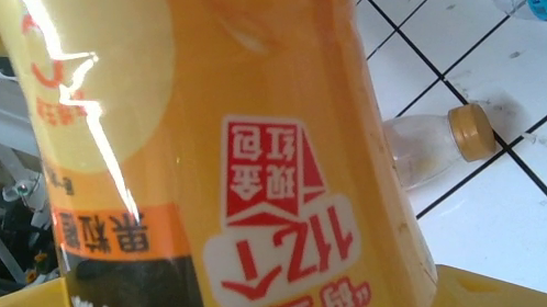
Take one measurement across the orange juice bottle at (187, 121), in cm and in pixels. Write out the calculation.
Physical size ≈ 4.3 cm
Opposite edges: (43, 156), (367, 78)
Size in pixels = √((367 - 43)² + (156 - 78)²) = 333 px
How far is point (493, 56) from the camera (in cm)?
35.2
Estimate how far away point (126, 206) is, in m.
0.05
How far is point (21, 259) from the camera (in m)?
3.25
